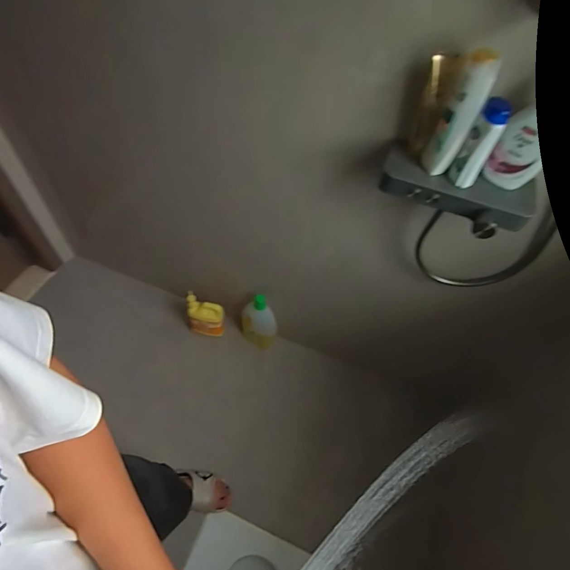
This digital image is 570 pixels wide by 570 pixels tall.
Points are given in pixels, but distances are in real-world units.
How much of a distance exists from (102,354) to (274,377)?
2.486 ft

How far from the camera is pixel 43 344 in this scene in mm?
338

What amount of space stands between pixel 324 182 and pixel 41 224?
1289 millimetres

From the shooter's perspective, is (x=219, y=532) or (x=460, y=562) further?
(x=219, y=532)

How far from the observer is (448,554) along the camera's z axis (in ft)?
3.42

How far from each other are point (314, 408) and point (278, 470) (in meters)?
0.28

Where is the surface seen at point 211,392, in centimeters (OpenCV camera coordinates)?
(-31.1, 45.8, 154.0)

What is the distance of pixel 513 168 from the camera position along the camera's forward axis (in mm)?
687

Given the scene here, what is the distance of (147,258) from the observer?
5.048ft

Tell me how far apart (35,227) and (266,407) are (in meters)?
1.31

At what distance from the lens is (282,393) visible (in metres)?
1.56

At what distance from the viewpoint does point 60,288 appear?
171.7 centimetres

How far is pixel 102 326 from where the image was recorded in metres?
1.64

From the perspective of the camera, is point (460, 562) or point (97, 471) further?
point (460, 562)

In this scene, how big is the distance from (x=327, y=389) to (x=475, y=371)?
59.1cm

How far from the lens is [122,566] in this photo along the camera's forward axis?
0.33 m

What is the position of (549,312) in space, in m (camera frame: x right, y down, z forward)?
(0.942, 0.098, 1.290)

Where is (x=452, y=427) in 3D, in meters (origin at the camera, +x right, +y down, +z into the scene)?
(0.329, 0.280, 0.710)

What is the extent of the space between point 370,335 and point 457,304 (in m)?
0.37

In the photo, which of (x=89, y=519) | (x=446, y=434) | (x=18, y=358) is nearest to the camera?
(x=18, y=358)

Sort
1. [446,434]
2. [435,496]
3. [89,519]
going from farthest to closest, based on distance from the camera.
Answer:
1. [435,496]
2. [446,434]
3. [89,519]

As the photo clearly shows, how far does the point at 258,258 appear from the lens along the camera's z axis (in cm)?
153.8

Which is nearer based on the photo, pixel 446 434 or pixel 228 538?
pixel 446 434
